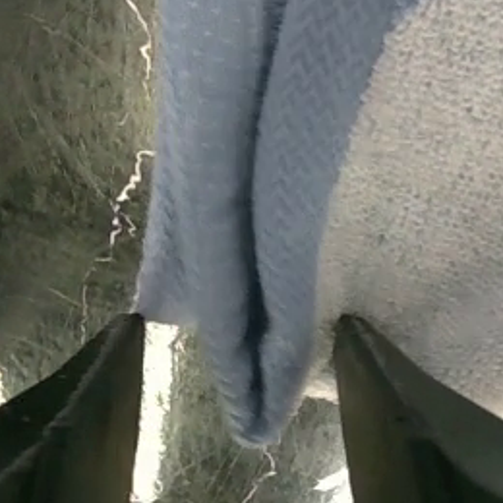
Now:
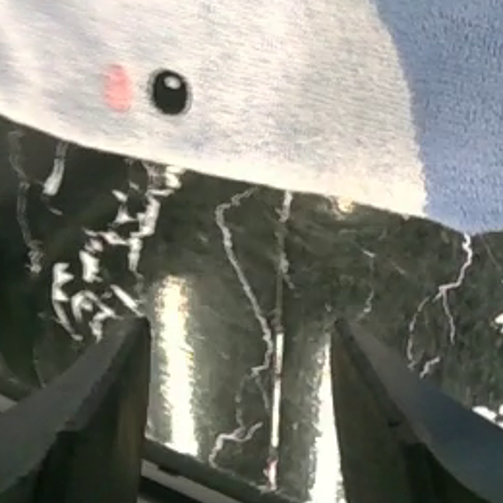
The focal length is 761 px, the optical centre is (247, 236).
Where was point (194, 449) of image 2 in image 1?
out of view
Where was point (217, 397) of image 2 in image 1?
out of view
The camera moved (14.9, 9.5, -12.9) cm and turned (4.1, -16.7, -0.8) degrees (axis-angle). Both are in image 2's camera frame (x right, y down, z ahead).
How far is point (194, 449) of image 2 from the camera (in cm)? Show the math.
Match in image 1: out of view, so can't triangulate
Depth by eye ≈ 33.5 cm
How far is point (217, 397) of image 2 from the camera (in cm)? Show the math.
Match in image 1: out of view, so can't triangulate
Depth by eye ≈ 31.1 cm
